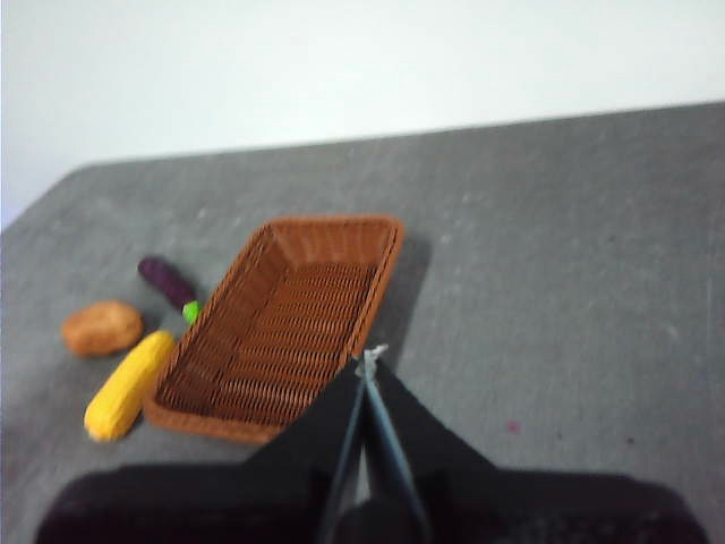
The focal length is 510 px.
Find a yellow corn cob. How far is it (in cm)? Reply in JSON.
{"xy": [111, 413], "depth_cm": 50.2}
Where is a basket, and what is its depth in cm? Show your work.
Location: (292, 306)
Opposite edges: (211, 434), (358, 215)
Span in pixels = √((358 - 211)² + (434 - 215)²) = 264 px
Real span ≈ 27.7 cm
Distance = focal length · real span / span in pixels = 510 · 27.7 / 264 = 53.5 cm
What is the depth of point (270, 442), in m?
0.087
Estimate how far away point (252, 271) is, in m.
0.589
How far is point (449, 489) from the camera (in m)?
0.057
